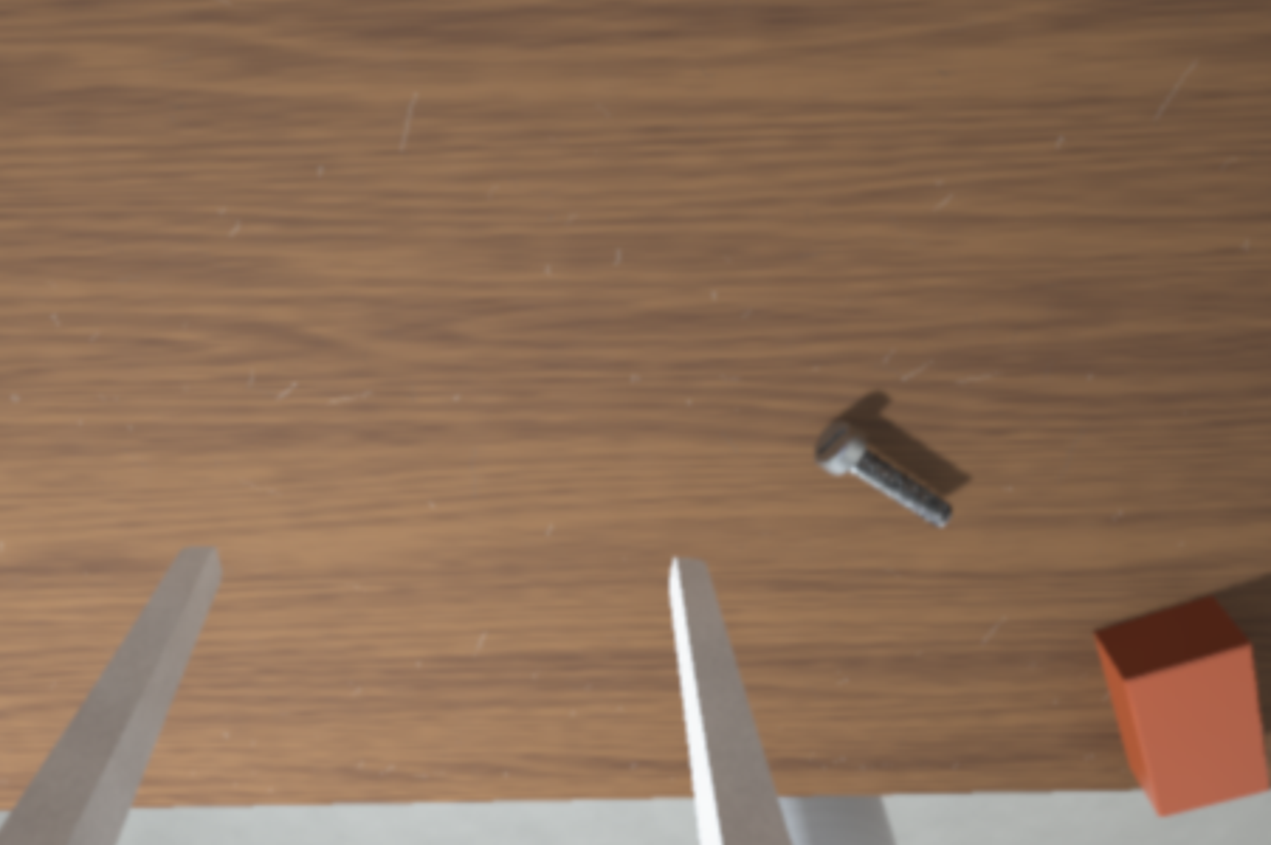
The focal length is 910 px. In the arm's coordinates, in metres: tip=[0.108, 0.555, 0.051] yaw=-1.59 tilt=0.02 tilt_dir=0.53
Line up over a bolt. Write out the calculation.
Bolt: pixel (849, 454)
Where the gripper would land: (501, 232)
Error right in the picture ≈ 0.097 m
Error up in the picture ≈ -0.055 m
Picture right, in the arm's axes = (cos(yaw), sin(yaw)) = (cos(-1.59), sin(-1.59)) = (-0.019, -1.000)
Picture up, in the arm's axes = (-sin(yaw), cos(yaw)) = (1.000, -0.019)
Move = error right × picture right + error up × picture up = 0.097 × (-0.019, -1.000) + (-0.055) × (1.000, -0.019) = (-0.057, -0.096) m
Goal = tip + move = (0.108, 0.555) + (-0.057, -0.096) = (0.051, 0.459) m
Length of the move = √((-0.057)² + (-0.096)²) = 0.112 m
Lined up to begin with (within 0.02 m)? 0.112 ≥ 0.02, so no
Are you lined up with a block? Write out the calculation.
Block: pixel (1187, 705)
Where the gripper would land: (501, 232)
Error right in the picture ≈ 0.228 m
Error up in the picture ≈ -0.146 m
Picture right, in the arm's axes = (cos(yaw), sin(yaw)) = (cos(-1.59), sin(-1.59)) = (-0.019, -1.000)
Picture up, in the arm's axes = (-sin(yaw), cos(yaw)) = (1.000, -0.019)
Move = error right × picture right + error up × picture up = 0.228 × (-0.019, -1.000) + (-0.146) × (1.000, -0.019) = (-0.150, -0.225) m
Goal = tip + move = (0.108, 0.555) + (-0.150, -0.225) = (-0.042, 0.330) m
Length of the move = √((-0.150)² + (-0.225)²) = 0.270 m
Lined up (within 0.02 m)? 0.270 ≥ 0.02, so no
